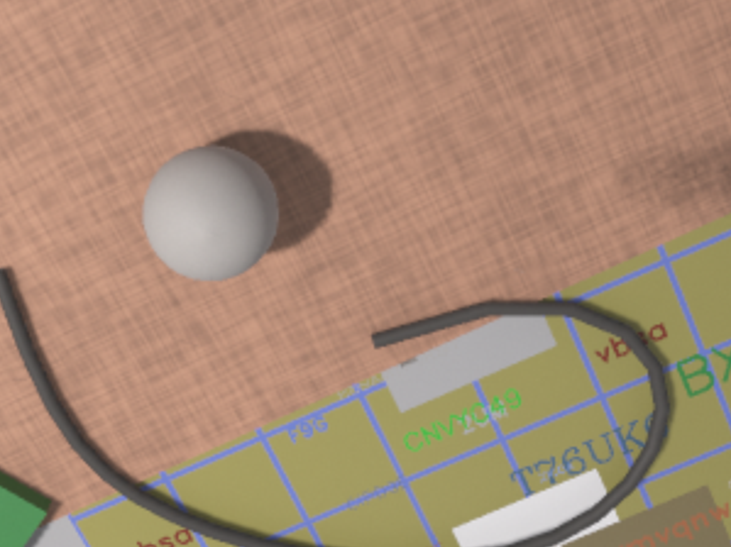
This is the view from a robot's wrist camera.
the spot at <688, 30> → the ball at <211, 213> length: 0.17 m
distance to the spot at <265, 484> minus distance to the ball at <211, 213>: 0.08 m
the spot at <431, 391> camera distance: 0.39 m
depth to the spot at <436, 523>: 0.41 m
